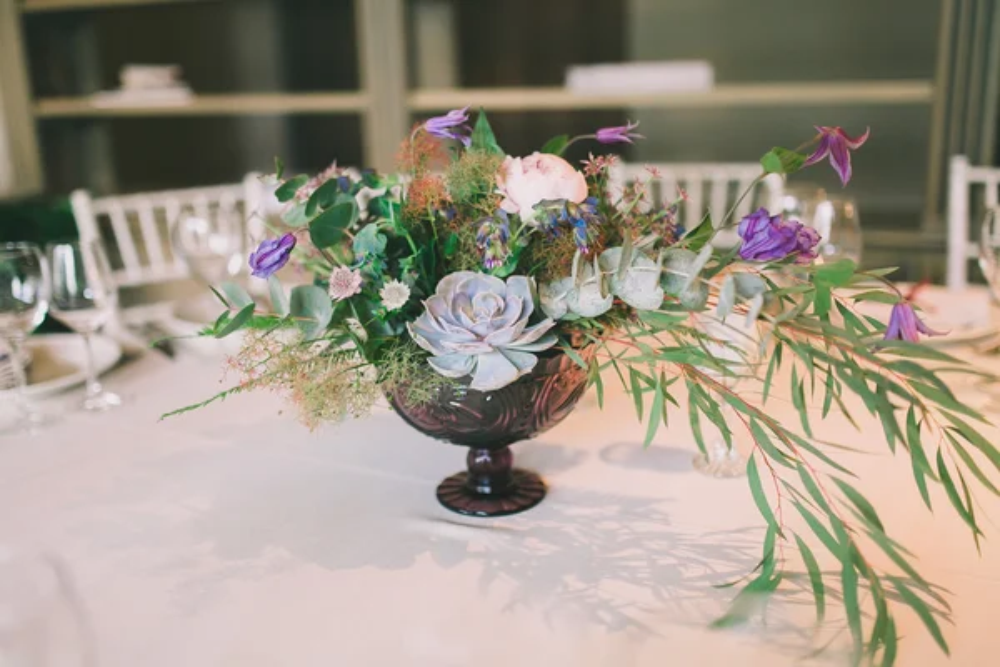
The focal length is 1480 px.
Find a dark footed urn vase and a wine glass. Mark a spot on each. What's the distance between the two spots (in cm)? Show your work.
Dark footed urn vase: pixel (497, 434), depth: about 128.2 cm
Wine glass: pixel (84, 304), depth: about 155.8 cm
Gap across the image: about 45.2 cm
Depth gap = 155.8 - 128.2 = 27.6 cm
Total distance = sqrt(gap across the image^2 + depth gap^2) = sqrt(45.2^2 + 27.6^2) = 53.0 cm
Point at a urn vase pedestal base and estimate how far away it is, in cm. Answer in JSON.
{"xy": [490, 486], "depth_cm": 132.8}
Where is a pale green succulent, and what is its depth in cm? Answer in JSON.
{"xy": [482, 329], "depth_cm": 117.9}
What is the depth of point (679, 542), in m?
1.251
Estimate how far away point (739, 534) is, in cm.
126.4
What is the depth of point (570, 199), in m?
1.197
